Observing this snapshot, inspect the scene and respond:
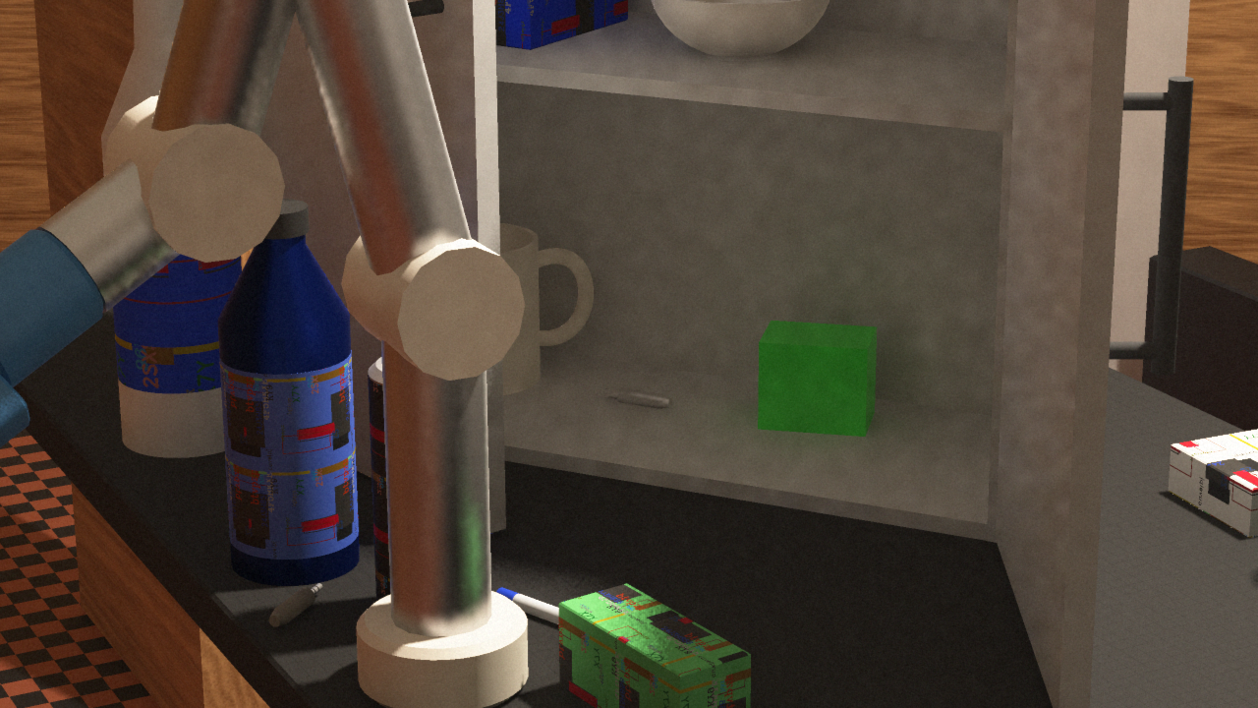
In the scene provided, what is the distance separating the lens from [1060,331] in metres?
1.206

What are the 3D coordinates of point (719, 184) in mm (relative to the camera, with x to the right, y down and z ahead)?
(56, -104, 1624)

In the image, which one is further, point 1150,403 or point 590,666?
point 1150,403

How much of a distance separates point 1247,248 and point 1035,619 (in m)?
2.743

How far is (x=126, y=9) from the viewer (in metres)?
2.525

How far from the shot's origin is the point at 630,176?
5.408 feet

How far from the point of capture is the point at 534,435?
1.564 m

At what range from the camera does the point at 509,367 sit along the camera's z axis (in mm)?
1627

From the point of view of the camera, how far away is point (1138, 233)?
3591 mm

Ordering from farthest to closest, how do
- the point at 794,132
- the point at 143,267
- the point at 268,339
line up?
the point at 794,132, the point at 268,339, the point at 143,267

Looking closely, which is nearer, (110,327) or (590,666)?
(590,666)

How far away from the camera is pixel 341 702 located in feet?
4.100

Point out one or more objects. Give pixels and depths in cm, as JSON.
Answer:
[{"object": "box", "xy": [646, 655], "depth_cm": 119.6}, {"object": "block", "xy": [817, 378], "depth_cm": 155.3}]

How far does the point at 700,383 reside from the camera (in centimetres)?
165.1

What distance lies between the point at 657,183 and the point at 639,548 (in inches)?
11.88

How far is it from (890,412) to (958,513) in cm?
16.4

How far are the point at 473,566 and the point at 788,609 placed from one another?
0.641ft

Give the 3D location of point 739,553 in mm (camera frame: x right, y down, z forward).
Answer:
(59, 106, 1418)
